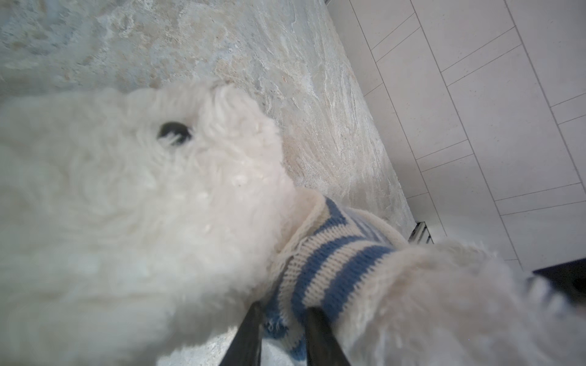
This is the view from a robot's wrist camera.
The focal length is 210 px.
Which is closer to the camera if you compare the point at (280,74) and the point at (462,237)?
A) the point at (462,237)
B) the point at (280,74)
B)
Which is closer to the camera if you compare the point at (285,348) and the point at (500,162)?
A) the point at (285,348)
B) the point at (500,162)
A)
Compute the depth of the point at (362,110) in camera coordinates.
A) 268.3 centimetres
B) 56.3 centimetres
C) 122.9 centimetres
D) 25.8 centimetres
B)
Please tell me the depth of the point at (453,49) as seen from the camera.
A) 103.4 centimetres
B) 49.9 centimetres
B)
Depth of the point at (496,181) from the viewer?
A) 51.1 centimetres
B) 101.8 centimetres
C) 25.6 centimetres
A)
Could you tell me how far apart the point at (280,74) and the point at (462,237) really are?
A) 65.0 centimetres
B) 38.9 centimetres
A)
